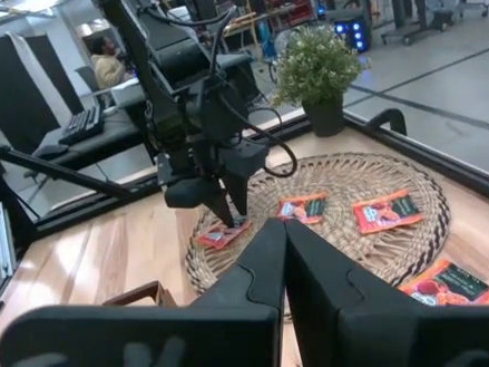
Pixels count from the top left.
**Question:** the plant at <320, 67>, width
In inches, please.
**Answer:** ~6.4in.

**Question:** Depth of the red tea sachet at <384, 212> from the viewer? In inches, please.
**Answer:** ~19.0in.

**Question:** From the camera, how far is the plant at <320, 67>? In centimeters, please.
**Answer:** ~67.2cm.

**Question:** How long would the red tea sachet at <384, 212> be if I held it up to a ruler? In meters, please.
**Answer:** ~0.078m.

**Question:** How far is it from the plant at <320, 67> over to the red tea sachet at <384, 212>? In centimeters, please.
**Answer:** ~31.4cm.

